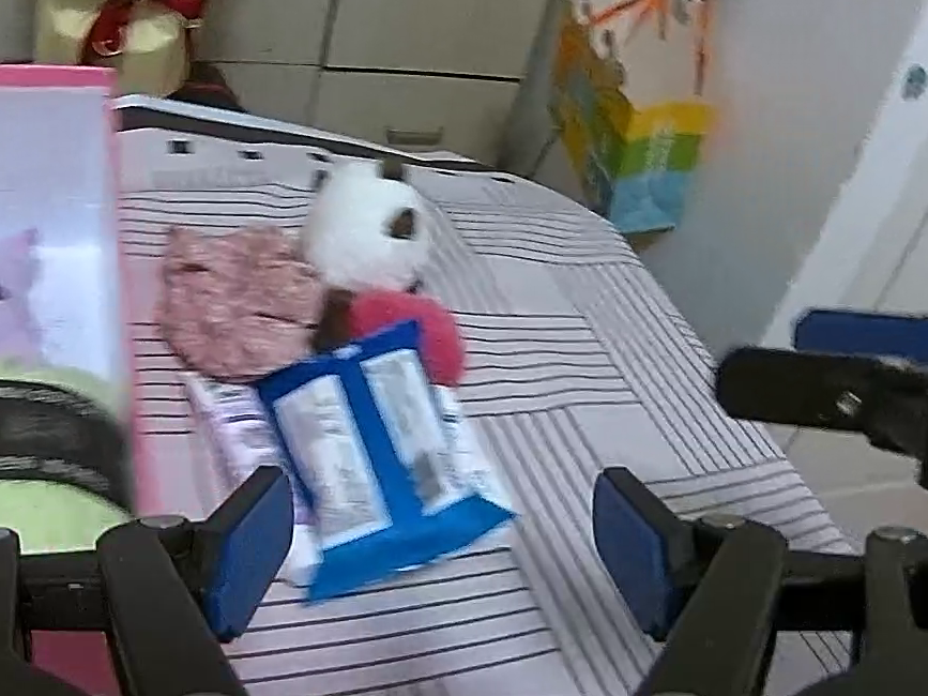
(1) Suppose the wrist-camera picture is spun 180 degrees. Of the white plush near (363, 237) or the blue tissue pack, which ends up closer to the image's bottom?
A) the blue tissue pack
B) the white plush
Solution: B)
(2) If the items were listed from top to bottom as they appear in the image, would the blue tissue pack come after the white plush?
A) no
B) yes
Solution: B)
